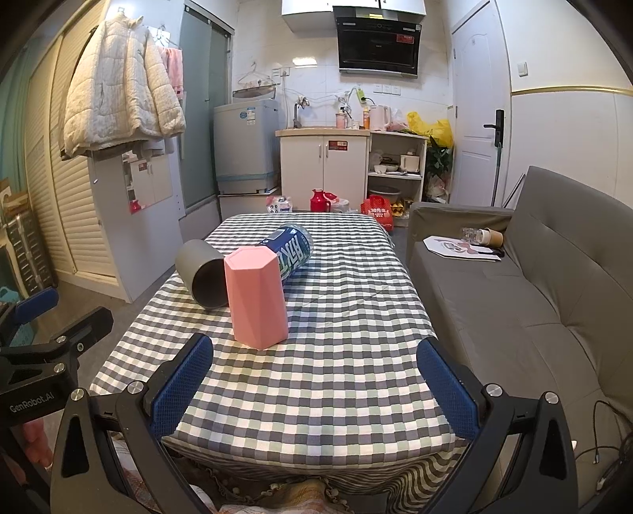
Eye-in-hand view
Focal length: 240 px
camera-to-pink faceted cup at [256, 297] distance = 22.0 cm
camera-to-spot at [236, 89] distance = 190.5 cm
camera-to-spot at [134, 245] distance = 108.1 cm
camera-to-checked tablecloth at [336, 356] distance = 23.8 cm
